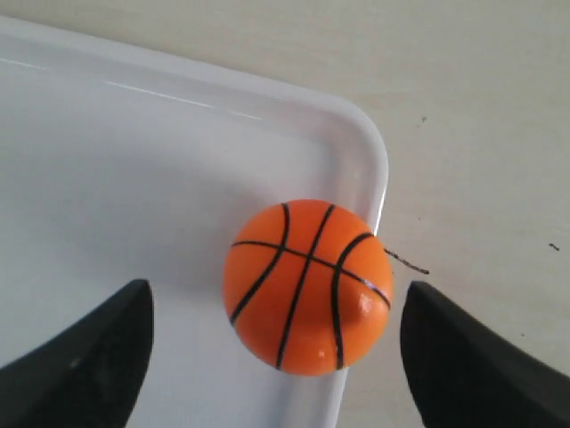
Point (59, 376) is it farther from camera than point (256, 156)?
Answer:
no
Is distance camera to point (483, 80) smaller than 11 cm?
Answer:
no
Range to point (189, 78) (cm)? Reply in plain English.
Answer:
That's 18.1 cm.
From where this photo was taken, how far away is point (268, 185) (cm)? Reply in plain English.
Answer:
The depth is 18.6 cm.
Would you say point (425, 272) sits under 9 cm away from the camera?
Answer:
no
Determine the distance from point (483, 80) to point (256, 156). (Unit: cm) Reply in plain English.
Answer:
10.3 cm or so.
